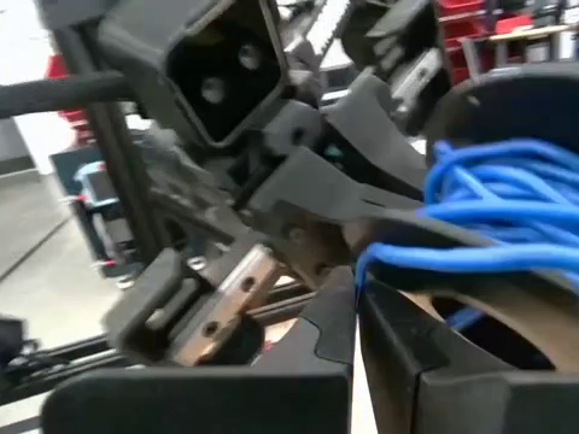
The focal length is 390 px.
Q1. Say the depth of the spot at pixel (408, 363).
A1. That's 6.2 cm.

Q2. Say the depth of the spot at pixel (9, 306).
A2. That's 263.0 cm.

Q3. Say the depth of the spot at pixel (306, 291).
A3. That's 61.4 cm.

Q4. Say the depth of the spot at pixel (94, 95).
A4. That's 14.9 cm.

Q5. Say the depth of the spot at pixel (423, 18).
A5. That's 16.5 cm.

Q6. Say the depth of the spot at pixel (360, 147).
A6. That's 12.6 cm.

